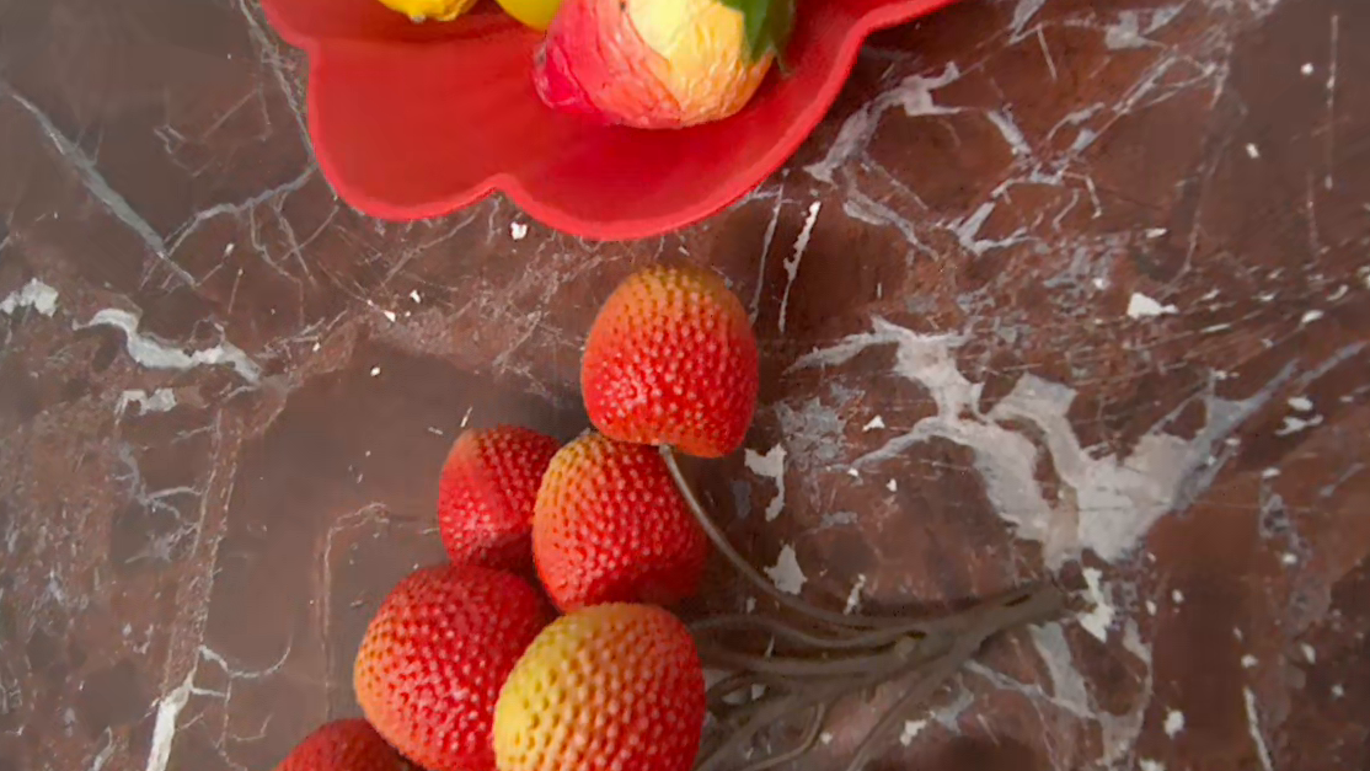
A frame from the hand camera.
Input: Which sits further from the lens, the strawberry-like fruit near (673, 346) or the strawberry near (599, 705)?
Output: The strawberry-like fruit
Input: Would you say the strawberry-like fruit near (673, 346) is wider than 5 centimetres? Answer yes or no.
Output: No
